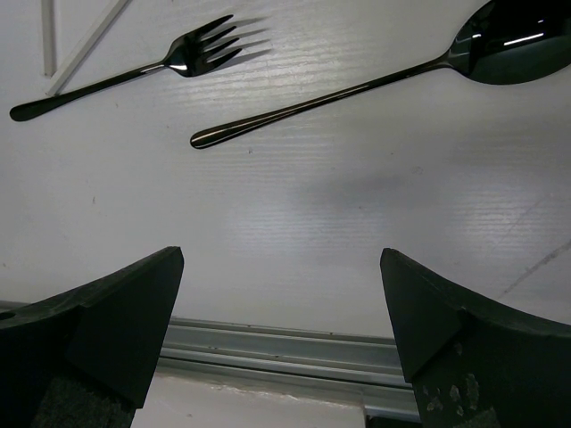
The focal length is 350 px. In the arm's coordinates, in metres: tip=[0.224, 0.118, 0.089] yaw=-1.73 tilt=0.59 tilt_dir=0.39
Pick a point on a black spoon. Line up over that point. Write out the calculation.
Black spoon: pixel (514, 42)
Spot straight below the gripper: (325, 199)
Gap right in the image ~ 0.084 m
Gap up in the image ~ 0.084 m
Image right, in the arm's axes = (cos(yaw), sin(yaw)) = (cos(-1.73), sin(-1.73)) = (-0.159, -0.987)
Image up, in the arm's axes = (-sin(yaw), cos(yaw)) = (0.987, -0.159)
Move = gap right * image right + gap up * image up = 0.084 * (-0.159, -0.987) + 0.084 * (0.987, -0.159) = (0.070, -0.096) m
Goal = tip + move = (0.224, 0.118) + (0.070, -0.096) = (0.294, 0.022) m
Distance to move = sqrt(0.070**2 + (-0.096)**2) = 0.119 m
Lined up to begin with (within 0.02 m)? 0.119 >= 0.02, so no
